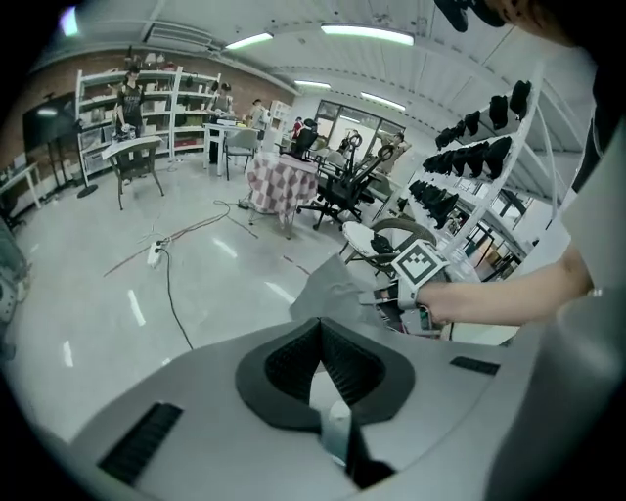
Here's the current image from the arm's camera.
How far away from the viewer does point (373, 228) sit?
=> 120.8 cm.
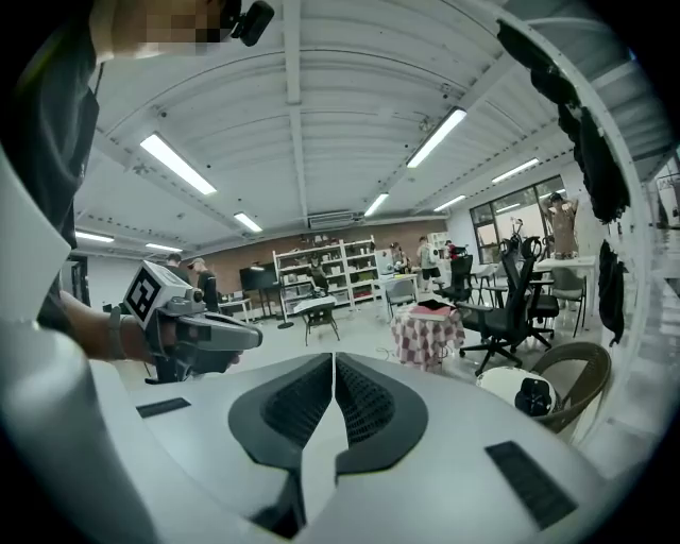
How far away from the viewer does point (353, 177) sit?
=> 294.0 cm.
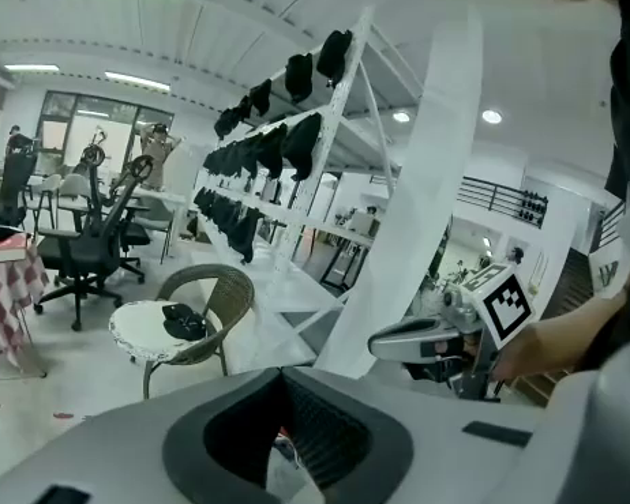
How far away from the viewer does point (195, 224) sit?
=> 221.1 cm.
